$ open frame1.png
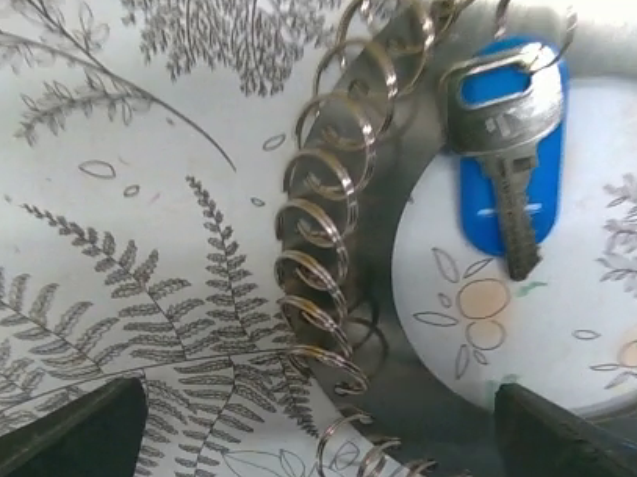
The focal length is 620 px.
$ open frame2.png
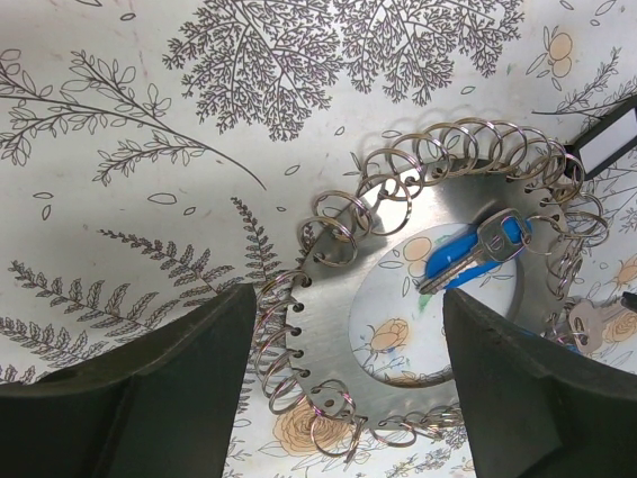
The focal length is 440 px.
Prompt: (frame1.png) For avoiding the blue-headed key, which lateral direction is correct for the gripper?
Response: left

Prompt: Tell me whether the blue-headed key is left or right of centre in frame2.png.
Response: right

